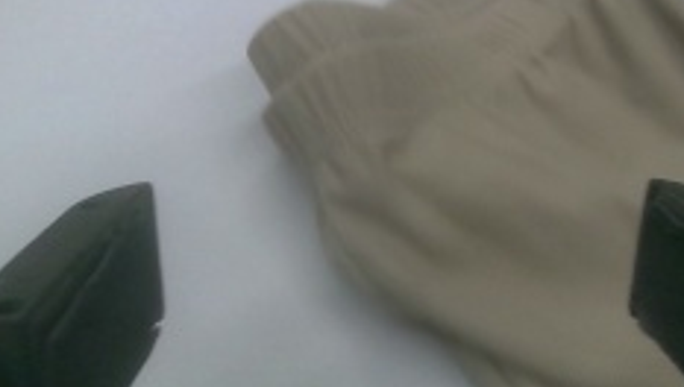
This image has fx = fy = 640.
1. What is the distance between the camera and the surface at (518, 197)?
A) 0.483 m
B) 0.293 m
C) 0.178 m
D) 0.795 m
C) 0.178 m
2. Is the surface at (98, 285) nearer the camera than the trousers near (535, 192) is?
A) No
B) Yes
B) Yes
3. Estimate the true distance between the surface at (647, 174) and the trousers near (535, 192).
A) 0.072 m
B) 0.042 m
B) 0.042 m
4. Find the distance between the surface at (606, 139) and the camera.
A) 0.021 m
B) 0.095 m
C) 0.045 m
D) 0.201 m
D) 0.201 m
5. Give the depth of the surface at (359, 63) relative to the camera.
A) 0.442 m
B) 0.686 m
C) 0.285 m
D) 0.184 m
D) 0.184 m
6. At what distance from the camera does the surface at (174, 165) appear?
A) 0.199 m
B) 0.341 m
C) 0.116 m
A) 0.199 m
